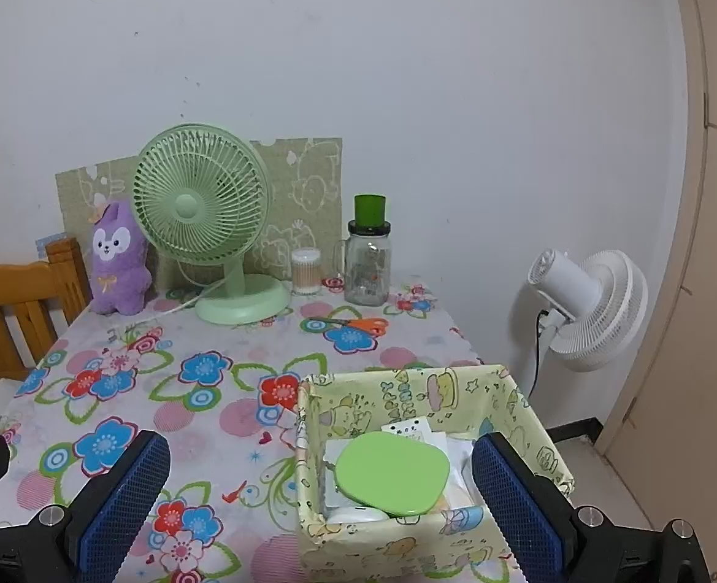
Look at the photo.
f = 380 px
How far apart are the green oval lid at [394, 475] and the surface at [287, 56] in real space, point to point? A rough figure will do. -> 684mm
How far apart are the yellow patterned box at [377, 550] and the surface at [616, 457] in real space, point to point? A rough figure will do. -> 1431mm
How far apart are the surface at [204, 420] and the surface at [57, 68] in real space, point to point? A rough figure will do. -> 749mm
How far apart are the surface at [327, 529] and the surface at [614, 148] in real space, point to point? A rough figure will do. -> 1058mm
